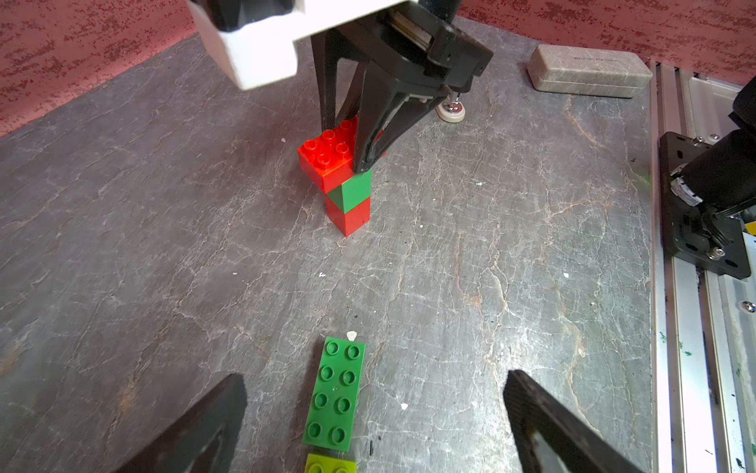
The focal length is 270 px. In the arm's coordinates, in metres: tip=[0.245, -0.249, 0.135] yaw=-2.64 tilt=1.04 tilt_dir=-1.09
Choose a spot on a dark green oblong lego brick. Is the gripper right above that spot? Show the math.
Dark green oblong lego brick: at (334, 393)
Going straight down, the gripper lands at: (369, 401)
Offset right in the picture ≈ -0.025 m
Offset up in the picture ≈ 0.005 m
Picture right, in the arm's axes = (cos(yaw), sin(yaw)) = (cos(-2.64), sin(-2.64)) = (-0.877, -0.481)
Picture up, in the arm's axes = (-sin(yaw), cos(yaw)) = (0.481, -0.877)
Move = offset right × picture right + offset up × picture up = -0.025 × (-0.877, -0.481) + 0.005 × (0.481, -0.877) = (0.024, 0.008) m
New position = tip + move = (0.245, -0.249) + (0.024, 0.008) = (0.269, -0.241) m
Distance to move = √(0.024² + 0.008²) = 0.025 m
Lined up (within 0.02 m)? 0.025 ≥ 0.02, so no
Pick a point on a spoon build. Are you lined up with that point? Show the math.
Spoon build: at (350, 204)
Going straight down, the gripper lands at: (369, 401)
Offset right in the picture ≈ -0.018 m
Offset up in the picture ≈ 0.140 m
Picture right, in the arm's axes = (cos(yaw), sin(yaw)) = (cos(-2.64), sin(-2.64)) = (-0.877, -0.481)
Picture up, in the arm's axes = (-sin(yaw), cos(yaw)) = (0.481, -0.877)
Move = offset right × picture right + offset up × picture up = -0.018 × (-0.877, -0.481) + 0.140 × (0.481, -0.877) = (0.083, -0.114) m
New position = tip + move = (0.245, -0.249) + (0.083, -0.114) = (0.328, -0.363) m
Distance to move = √(0.083² + (-0.114)²) = 0.141 m
Lined up (within 0.02 m)? 0.141 ≥ 0.02, so no
